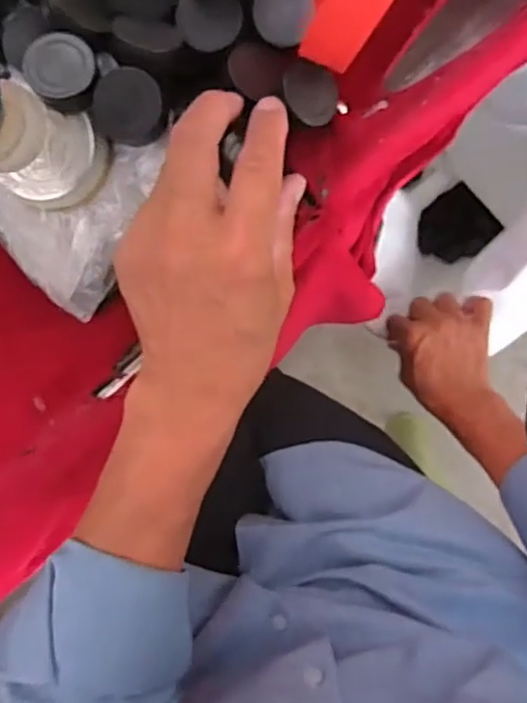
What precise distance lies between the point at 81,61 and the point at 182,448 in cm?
19.0

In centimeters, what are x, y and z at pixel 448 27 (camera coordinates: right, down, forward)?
(9.6, -16.8, 32.1)

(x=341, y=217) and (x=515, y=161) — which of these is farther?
(x=515, y=161)

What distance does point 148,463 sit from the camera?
0.307 meters

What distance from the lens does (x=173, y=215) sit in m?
0.274

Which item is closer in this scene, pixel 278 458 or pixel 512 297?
pixel 278 458

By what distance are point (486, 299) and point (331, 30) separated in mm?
369

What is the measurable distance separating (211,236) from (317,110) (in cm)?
10.0

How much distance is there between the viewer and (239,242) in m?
0.268

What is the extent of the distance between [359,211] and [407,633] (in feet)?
0.865

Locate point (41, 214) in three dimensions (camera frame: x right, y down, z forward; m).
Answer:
(-0.115, -0.072, 0.336)

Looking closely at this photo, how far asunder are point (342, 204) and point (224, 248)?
10.9 centimetres

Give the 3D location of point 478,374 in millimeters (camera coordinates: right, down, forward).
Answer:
(191, 20, 539)

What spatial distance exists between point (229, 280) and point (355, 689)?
9.48 inches

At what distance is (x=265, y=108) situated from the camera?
1.002ft

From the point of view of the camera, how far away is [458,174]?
2.670 ft

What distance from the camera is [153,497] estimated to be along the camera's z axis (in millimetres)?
308

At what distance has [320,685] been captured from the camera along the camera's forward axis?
0.342 m

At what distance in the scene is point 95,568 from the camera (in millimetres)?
313

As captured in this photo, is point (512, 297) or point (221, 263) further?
point (512, 297)

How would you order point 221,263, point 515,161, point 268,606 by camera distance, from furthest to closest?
point 515,161, point 268,606, point 221,263

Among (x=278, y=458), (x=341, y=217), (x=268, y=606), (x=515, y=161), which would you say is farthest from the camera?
(x=515, y=161)

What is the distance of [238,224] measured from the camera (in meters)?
0.270
